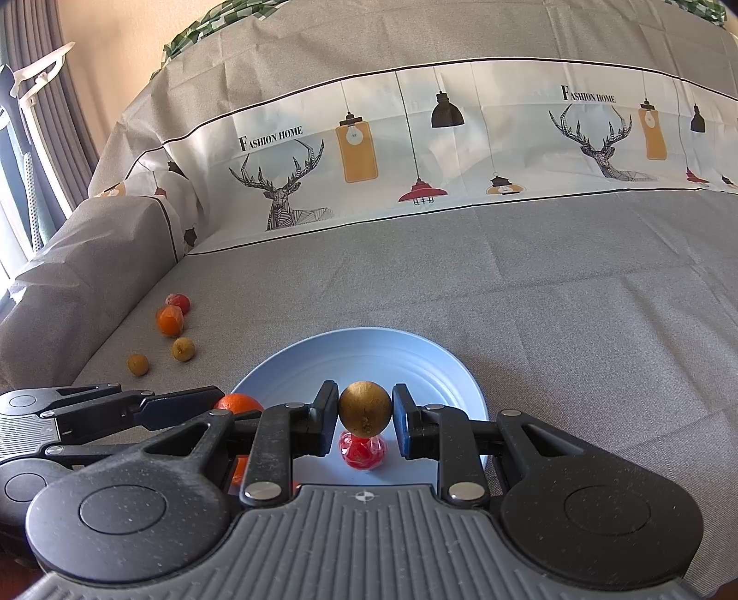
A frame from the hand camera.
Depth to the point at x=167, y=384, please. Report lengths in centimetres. about 32.4 centimetres
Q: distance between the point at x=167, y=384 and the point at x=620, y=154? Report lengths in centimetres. about 81.7 centimetres
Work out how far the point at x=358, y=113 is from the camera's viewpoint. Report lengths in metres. about 0.541 metres
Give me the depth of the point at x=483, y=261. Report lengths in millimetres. about 375 millimetres
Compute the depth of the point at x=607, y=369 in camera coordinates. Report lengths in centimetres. about 22.5 centimetres
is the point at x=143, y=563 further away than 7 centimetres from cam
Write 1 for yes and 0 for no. 0
